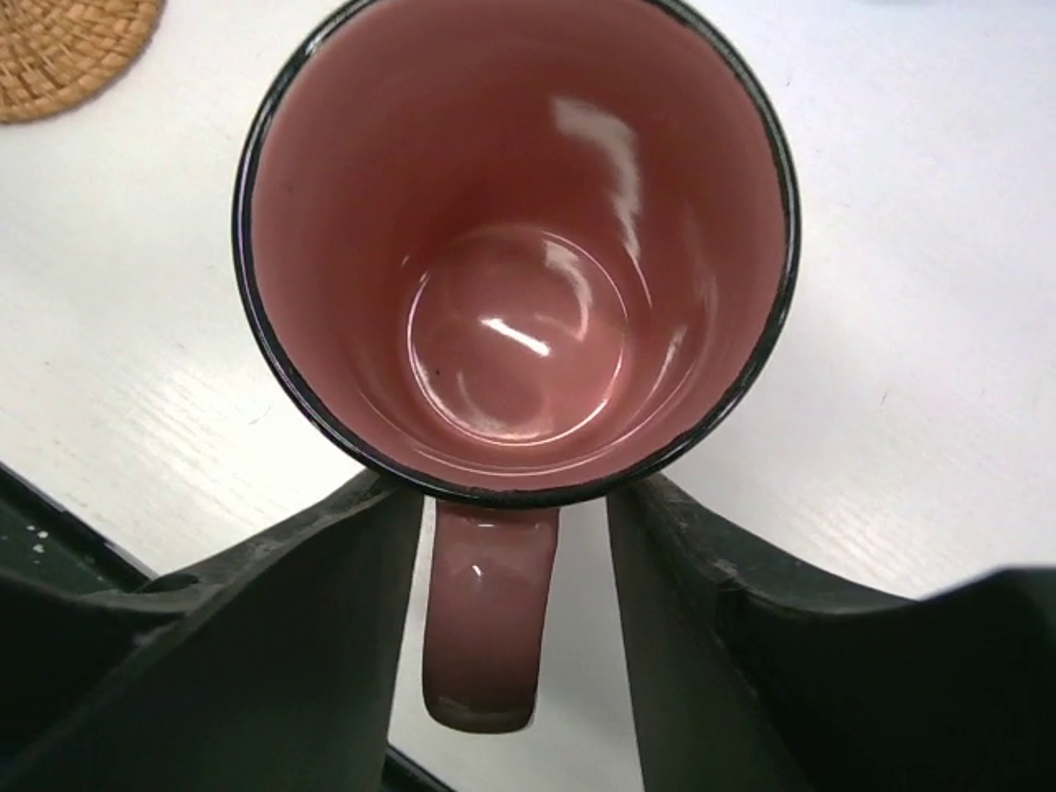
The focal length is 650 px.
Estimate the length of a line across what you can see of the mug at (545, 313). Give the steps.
Physical size ~ 7.4 cm
Edge pixels: (313, 422), (795, 198)
Size in pixels = sqrt((795 - 313)**2 + (422 - 198)**2) = 532 px
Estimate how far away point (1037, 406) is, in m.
0.212
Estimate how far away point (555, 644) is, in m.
0.204
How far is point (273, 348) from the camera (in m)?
0.090
